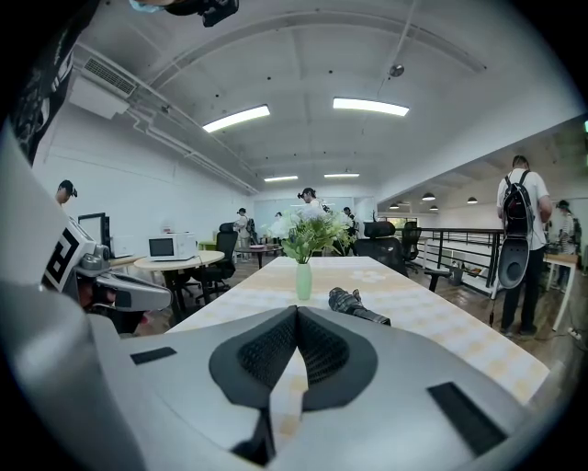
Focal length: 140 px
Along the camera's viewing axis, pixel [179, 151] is 238.6 cm out.
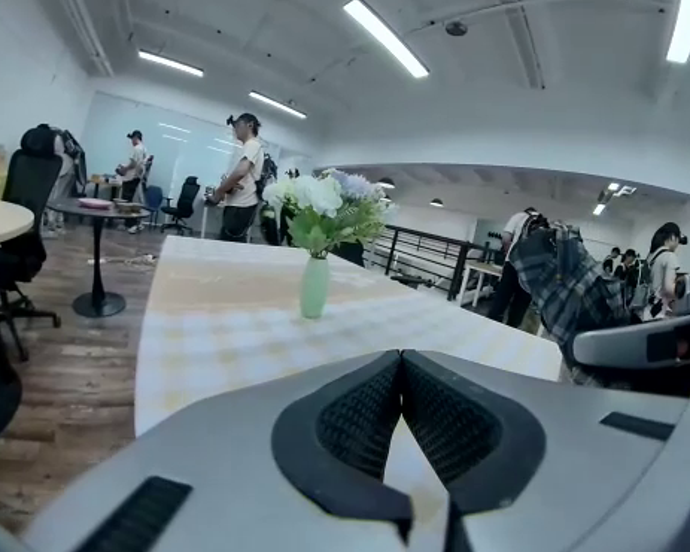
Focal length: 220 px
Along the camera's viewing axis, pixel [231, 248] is 98.6 cm out.
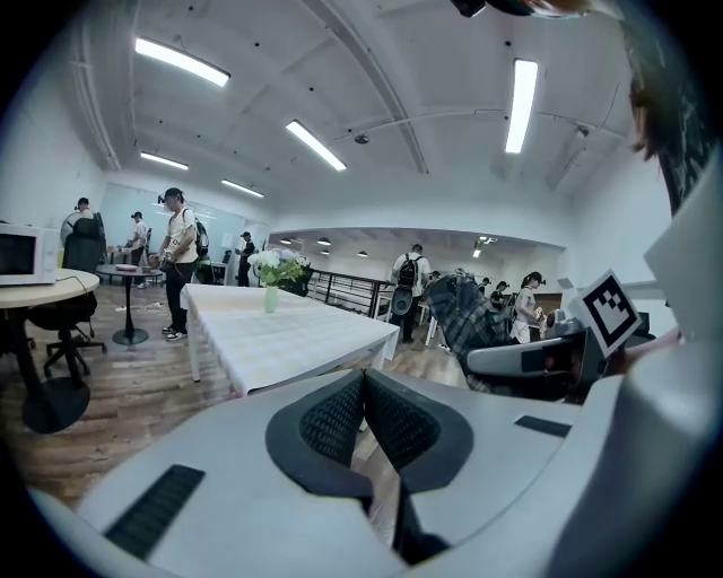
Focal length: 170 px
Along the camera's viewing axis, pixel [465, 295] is 20.2 cm out.
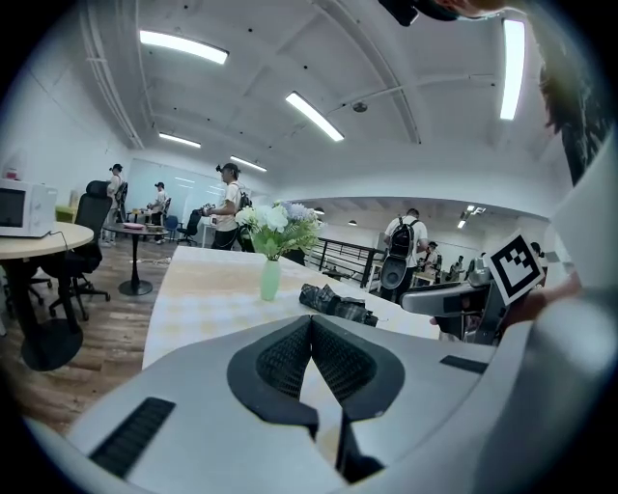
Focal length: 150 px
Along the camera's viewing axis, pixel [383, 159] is 333.9 cm out.
